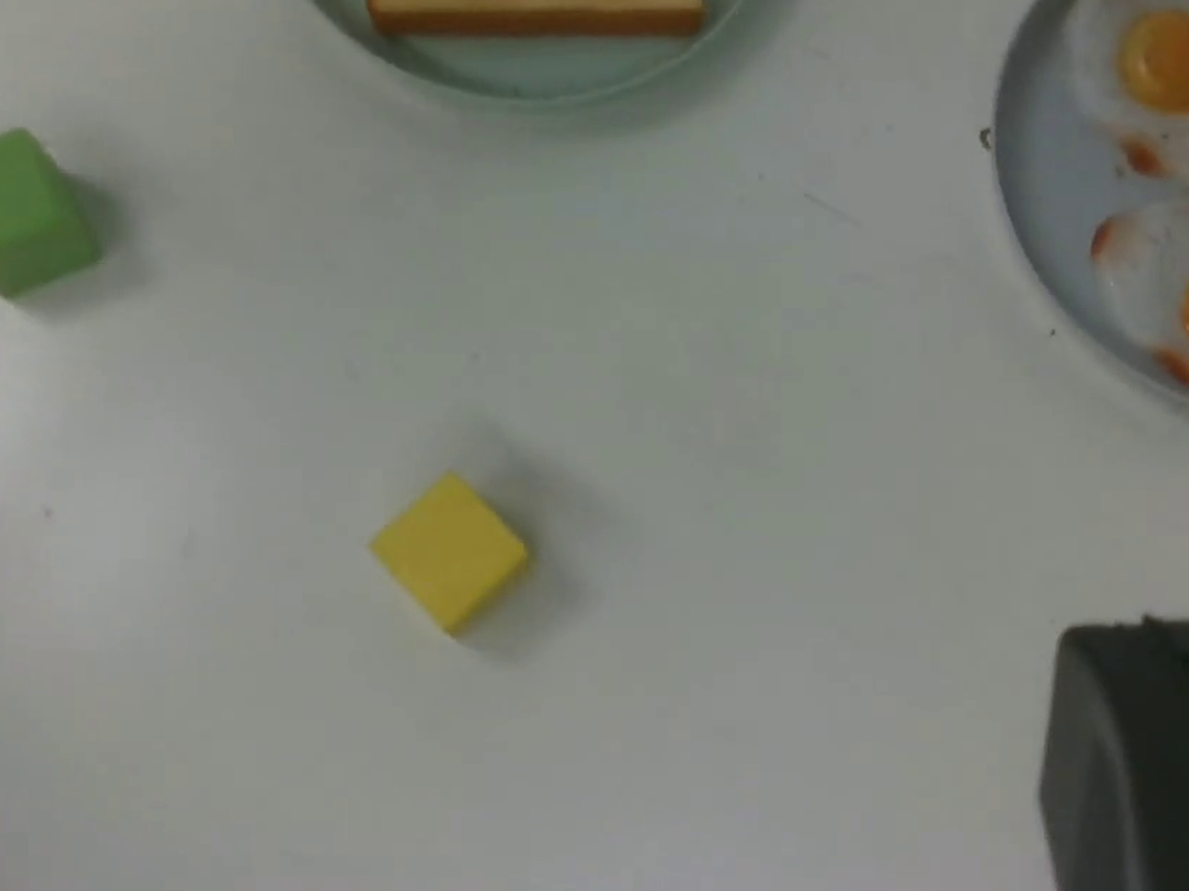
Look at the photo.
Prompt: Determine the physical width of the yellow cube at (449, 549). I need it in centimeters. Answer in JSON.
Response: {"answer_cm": 3.5}

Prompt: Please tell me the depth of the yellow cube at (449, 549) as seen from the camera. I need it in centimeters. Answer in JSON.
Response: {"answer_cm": 38.9}

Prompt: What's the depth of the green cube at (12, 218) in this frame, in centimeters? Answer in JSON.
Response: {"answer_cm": 40.6}

